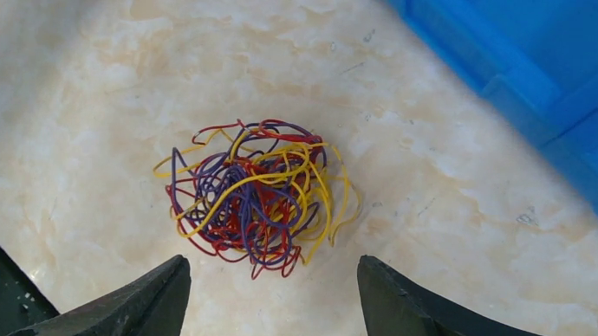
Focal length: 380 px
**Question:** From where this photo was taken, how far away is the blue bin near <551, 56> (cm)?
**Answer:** About 22.2 cm

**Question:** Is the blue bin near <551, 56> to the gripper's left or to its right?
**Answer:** Right

